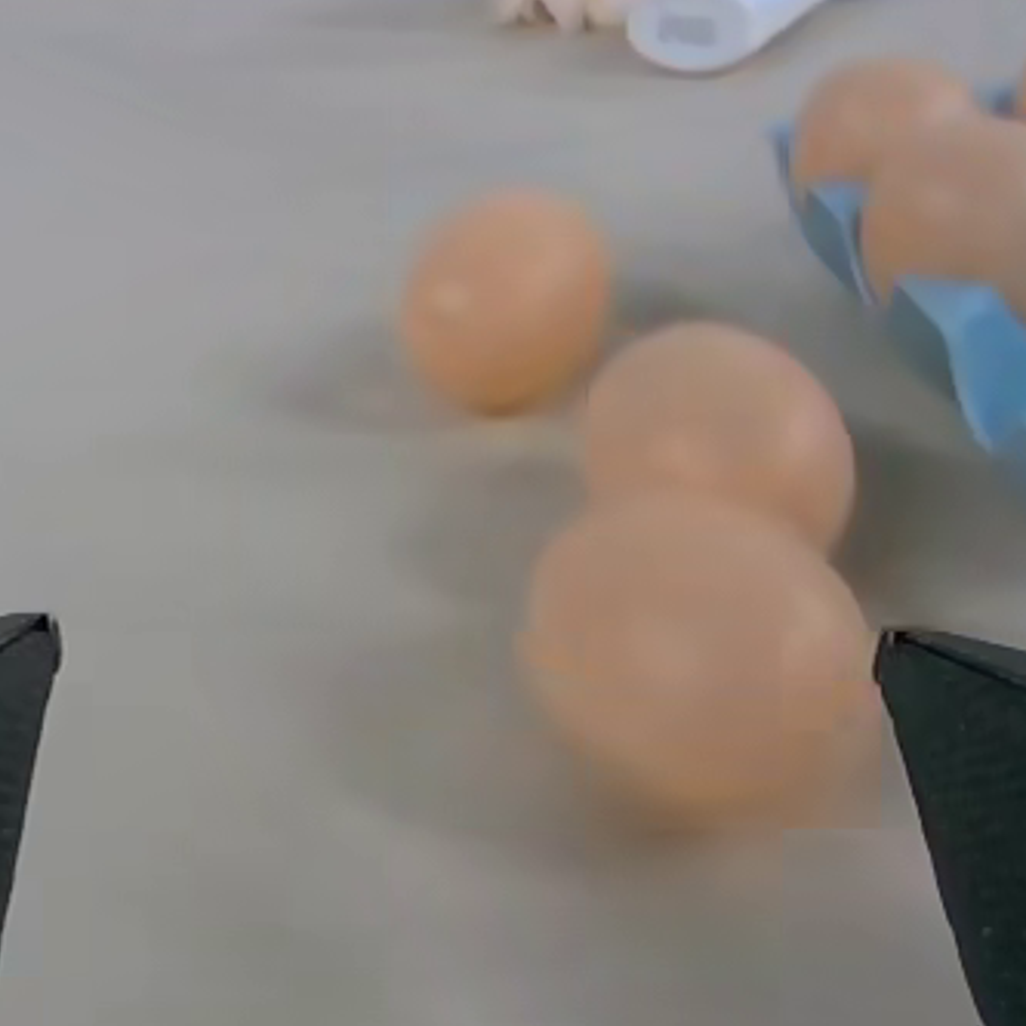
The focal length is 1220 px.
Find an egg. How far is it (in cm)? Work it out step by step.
Position in the image: (707, 411)
Opposite edges: (590, 394), (851, 455)
Apparent span = √((851 - 590)² + (455 - 394)²) = 268 px
Physical span ≈ 4.2 cm
Depth = focal length · physical span / apparent span = 1220 · 4.2 / 268 = 19.1 cm
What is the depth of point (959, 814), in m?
0.091
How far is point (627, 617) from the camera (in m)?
0.150
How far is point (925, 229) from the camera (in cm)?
21.2
